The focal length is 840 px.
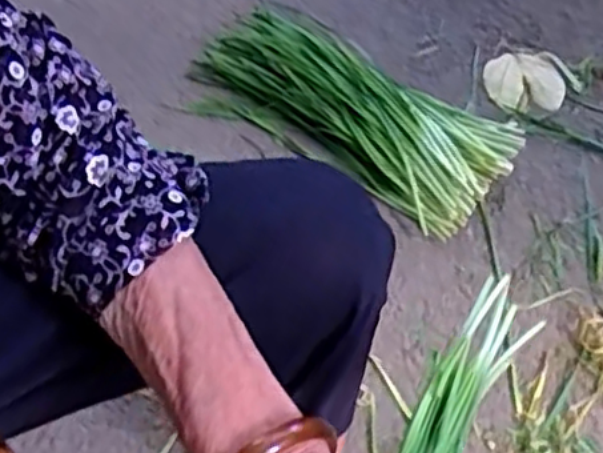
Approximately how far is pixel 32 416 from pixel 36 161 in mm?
146

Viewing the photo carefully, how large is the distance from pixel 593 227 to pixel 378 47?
0.390 m

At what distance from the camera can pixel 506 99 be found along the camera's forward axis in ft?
3.476

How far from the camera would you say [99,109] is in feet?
1.263

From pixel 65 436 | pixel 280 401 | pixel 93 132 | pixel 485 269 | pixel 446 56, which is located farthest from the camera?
pixel 446 56

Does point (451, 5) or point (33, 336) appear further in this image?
point (451, 5)

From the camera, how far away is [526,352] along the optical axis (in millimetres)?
848

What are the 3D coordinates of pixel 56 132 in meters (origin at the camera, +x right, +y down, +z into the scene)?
(-0.105, -0.040, 0.368)

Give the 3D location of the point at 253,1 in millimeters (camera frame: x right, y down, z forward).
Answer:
(-68, -320, 1201)

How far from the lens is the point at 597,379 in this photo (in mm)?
824

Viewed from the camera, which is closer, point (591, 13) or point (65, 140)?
point (65, 140)

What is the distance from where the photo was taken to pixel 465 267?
914 millimetres

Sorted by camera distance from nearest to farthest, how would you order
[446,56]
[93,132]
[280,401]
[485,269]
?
1. [280,401]
2. [93,132]
3. [485,269]
4. [446,56]

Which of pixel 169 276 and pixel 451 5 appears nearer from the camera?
pixel 169 276

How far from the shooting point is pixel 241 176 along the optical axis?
0.412 meters

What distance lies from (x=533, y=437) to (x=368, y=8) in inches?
26.39

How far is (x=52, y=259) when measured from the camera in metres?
0.369

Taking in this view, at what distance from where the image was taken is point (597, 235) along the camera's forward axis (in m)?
0.921

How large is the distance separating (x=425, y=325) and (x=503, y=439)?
144 millimetres

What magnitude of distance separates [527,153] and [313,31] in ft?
1.047

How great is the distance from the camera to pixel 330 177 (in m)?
0.429

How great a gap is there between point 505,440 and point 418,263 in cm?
22.1

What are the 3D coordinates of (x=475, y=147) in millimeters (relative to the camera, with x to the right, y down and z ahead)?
(198, -90, 944)
